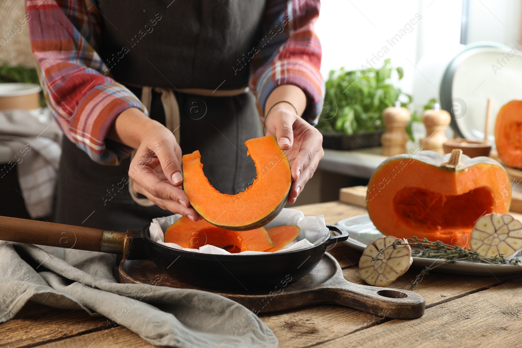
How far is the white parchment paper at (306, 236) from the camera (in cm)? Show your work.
Edges: (151, 238), (328, 229)
Physical size ≈ 31.4 cm
Apparent size = √((328 - 151)² + (238 - 229)²) = 177 px
Focal length ≈ 460 px
Distance = focal length · physical size / apparent size = 460 · 31.4 / 177 = 81.6 cm
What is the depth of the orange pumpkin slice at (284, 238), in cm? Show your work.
Edges: (264, 251), (299, 227)
Physical size ≈ 7.3 cm
Apparent size = √((299 - 264)² + (251 - 227)²) = 42 px
Distance = focal length · physical size / apparent size = 460 · 7.3 / 42 = 80.0 cm
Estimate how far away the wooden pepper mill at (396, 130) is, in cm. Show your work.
Edges: (396, 105), (393, 155)
Physical size ≈ 23.7 cm
Apparent size = √((396 - 393)² + (155 - 105)²) = 50 px
Distance = focal length · physical size / apparent size = 460 · 23.7 / 50 = 218.0 cm
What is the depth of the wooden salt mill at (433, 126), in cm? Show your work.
Edges: (437, 103), (429, 150)
Physical size ≈ 20.0 cm
Apparent size = √((437 - 429)² + (150 - 103)²) = 48 px
Distance = focal length · physical size / apparent size = 460 · 20.0 / 48 = 191.7 cm
